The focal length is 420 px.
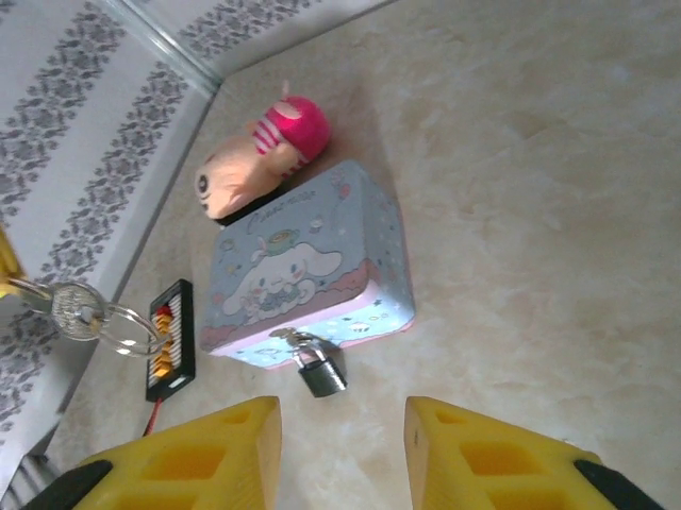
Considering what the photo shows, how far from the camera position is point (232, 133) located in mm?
683

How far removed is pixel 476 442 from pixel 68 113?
806mm

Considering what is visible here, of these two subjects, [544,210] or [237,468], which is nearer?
[237,468]

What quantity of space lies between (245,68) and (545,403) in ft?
2.458

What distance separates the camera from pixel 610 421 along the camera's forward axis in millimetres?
228

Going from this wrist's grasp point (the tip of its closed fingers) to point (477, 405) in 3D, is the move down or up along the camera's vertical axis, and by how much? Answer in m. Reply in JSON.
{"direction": "down", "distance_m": 0.061}

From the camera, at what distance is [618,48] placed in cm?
32.3

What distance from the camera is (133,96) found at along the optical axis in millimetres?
746

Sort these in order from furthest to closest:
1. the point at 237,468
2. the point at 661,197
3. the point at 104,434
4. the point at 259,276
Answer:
the point at 104,434, the point at 259,276, the point at 661,197, the point at 237,468

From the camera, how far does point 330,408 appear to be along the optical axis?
1.122 ft

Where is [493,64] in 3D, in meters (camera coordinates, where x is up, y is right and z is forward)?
(0.186, 0.145, 0.396)

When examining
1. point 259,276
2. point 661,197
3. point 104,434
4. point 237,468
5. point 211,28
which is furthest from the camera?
point 211,28

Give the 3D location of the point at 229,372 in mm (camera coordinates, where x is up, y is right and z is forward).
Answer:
(-118, -116, 435)

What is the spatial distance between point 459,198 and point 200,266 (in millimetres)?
363

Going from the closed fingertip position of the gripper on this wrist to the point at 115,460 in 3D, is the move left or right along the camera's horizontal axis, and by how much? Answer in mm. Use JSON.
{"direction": "left", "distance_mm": 36}

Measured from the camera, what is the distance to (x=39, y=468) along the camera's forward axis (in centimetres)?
60.1

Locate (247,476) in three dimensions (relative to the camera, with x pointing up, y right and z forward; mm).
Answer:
(-33, -14, 63)

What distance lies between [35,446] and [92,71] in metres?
0.615

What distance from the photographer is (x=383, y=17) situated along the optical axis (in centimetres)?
55.0

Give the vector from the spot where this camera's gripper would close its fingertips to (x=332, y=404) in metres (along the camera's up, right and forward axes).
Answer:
(-0.083, -0.007, 0.249)

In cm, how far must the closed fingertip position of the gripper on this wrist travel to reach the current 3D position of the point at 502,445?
3.5

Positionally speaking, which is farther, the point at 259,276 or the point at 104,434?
the point at 104,434

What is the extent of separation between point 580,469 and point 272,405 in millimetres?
54

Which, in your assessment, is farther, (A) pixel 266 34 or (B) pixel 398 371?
(A) pixel 266 34

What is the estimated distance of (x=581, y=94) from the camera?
32.5 cm

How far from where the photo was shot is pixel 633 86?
302 millimetres

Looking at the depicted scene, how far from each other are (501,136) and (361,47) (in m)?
0.289
